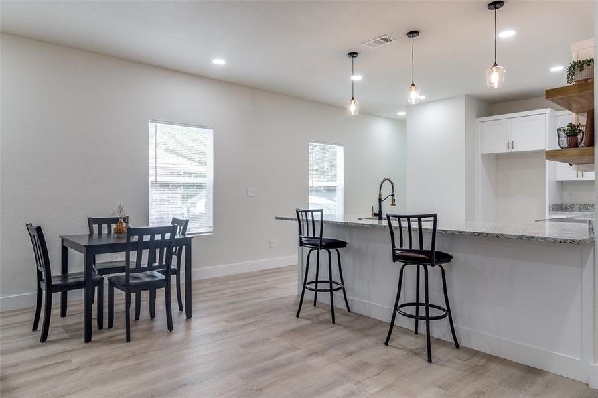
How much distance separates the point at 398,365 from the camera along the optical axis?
2580 mm

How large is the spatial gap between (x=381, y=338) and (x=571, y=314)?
4.28 feet

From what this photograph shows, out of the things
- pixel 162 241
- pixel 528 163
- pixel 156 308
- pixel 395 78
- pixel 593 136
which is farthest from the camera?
pixel 528 163

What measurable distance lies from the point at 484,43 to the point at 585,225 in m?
2.08

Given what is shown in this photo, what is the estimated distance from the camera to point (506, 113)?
6.54 metres

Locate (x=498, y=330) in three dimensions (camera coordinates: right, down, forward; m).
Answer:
(1.42, 0.94, 2.70)

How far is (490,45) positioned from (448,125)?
2.33 metres

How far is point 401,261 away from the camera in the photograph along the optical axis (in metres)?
2.83

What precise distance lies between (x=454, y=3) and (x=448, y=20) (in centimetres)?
32

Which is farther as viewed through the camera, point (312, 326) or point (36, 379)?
point (312, 326)

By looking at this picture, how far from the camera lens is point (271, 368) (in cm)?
254

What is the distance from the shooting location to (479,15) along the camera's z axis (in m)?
3.31

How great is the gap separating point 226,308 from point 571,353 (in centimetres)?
287

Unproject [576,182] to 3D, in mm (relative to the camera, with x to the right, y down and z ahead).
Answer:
(4187, -255, 5730)

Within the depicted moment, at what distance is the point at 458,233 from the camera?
2.66 m

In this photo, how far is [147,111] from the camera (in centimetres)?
470

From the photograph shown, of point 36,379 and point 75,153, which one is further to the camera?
point 75,153

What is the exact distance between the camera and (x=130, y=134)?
4578 mm

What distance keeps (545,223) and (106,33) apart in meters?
4.45

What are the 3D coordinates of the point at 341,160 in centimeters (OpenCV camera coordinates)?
(79, -72, 706)

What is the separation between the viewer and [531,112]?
18.5ft

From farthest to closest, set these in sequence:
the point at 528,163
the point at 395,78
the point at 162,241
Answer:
1. the point at 528,163
2. the point at 395,78
3. the point at 162,241

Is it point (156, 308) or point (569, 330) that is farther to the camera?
point (156, 308)
